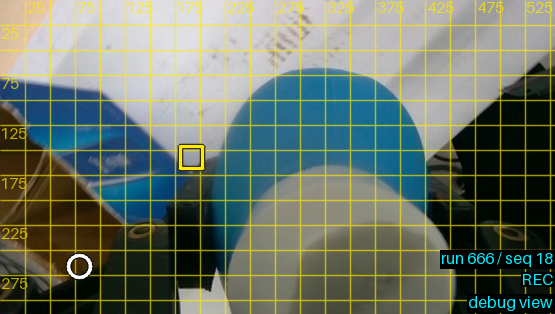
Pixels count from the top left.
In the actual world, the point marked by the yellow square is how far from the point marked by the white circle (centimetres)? 17.5 centimeters.
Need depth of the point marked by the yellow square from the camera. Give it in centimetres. 38.5 centimeters.
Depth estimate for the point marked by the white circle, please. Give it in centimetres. 25.6 centimeters.
